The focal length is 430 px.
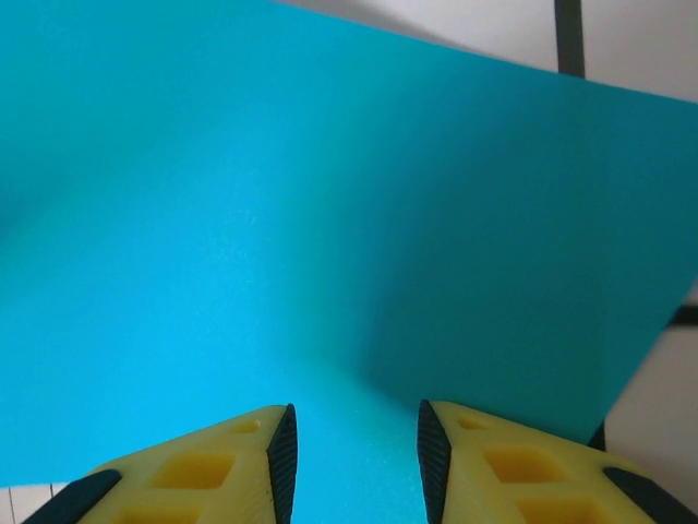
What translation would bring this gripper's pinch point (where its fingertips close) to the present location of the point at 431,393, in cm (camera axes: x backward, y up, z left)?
(-0.1, 0.7, -1.6)

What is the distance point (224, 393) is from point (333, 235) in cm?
7.0

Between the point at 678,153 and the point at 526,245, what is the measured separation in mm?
26

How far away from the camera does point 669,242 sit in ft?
0.21

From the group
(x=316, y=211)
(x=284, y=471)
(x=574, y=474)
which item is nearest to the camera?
(x=574, y=474)

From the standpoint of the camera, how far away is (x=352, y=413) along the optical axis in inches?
4.27

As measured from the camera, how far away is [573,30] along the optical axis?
0.07 metres

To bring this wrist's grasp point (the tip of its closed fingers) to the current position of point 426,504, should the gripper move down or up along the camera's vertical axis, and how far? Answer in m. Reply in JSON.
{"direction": "down", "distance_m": 0.018}

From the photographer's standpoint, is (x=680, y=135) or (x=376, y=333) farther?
(x=376, y=333)

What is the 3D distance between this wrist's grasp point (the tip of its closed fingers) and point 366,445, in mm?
18

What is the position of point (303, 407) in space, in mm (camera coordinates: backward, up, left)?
(-119, -39, 12)

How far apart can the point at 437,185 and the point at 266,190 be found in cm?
4.9

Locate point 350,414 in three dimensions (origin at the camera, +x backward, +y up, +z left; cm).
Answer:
(-10.9, -3.7, -0.1)

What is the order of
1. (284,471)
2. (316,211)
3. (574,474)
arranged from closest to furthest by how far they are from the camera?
(574,474) < (284,471) < (316,211)

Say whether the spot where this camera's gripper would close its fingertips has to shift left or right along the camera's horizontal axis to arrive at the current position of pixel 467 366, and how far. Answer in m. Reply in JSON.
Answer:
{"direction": "right", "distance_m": 0.022}

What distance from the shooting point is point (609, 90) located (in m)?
0.07

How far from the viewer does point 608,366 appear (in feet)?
0.24

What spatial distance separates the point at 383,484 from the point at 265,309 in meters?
0.06

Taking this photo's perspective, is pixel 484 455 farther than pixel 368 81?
No

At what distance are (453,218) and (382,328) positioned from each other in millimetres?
30

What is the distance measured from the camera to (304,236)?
11.0cm

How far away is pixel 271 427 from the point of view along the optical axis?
3.07 inches

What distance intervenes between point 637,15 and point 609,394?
6.0 cm

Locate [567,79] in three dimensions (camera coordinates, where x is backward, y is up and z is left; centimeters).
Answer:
(-7.0, 3.1, -3.6)

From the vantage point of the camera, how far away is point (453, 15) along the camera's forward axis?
80 millimetres

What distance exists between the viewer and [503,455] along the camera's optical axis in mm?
71
